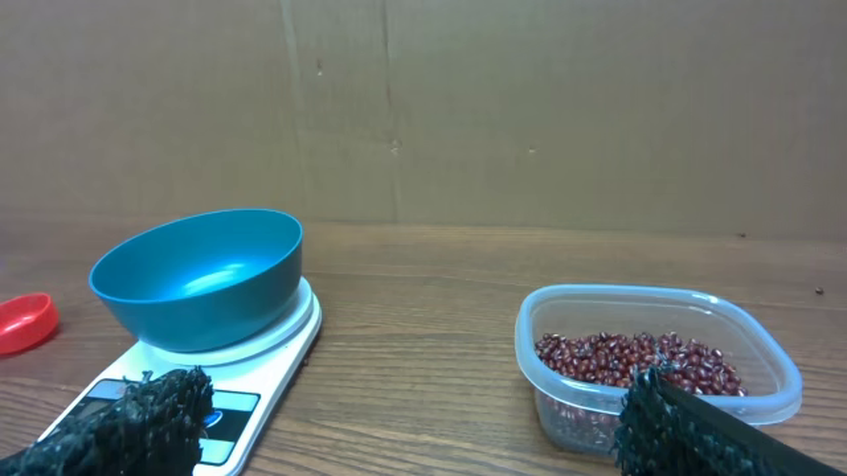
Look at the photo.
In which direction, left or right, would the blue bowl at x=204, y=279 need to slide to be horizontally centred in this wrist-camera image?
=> Right
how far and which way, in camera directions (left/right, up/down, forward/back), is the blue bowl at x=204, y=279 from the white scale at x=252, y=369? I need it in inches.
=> Left 3.3 inches; up 2.5 inches; forward 3.5 inches
